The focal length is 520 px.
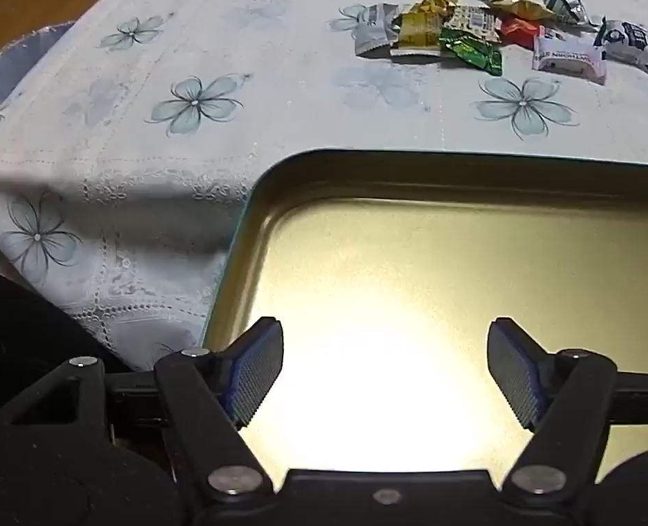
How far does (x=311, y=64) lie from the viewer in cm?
40.6

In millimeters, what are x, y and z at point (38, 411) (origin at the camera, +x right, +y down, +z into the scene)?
(-49, 26, 76)

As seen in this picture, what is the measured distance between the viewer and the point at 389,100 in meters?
0.366

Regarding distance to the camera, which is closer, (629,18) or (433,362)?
(433,362)

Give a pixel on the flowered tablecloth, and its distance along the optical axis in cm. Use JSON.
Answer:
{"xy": [246, 103], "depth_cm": 38.0}

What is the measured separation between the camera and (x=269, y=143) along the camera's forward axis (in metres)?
0.348

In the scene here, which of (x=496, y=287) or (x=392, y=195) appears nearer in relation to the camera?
(x=496, y=287)

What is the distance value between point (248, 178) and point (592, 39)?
0.347 m

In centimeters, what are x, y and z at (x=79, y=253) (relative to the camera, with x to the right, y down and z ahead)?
(-19.3, -0.3, 37.5)

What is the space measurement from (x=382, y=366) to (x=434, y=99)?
219mm

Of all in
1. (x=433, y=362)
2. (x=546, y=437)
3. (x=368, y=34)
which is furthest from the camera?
(x=368, y=34)

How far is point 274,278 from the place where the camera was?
0.892 ft

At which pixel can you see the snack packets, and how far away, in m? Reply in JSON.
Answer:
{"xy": [486, 31], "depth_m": 0.393}

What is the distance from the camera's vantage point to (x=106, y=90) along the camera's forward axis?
1.370 feet

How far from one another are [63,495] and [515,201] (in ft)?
0.902

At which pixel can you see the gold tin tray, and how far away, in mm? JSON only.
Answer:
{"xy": [523, 179], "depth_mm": 272}

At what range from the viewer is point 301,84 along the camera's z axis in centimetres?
38.8

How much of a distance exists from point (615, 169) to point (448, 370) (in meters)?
0.149

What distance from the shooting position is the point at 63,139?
1.251 ft

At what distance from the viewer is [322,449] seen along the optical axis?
21.7cm
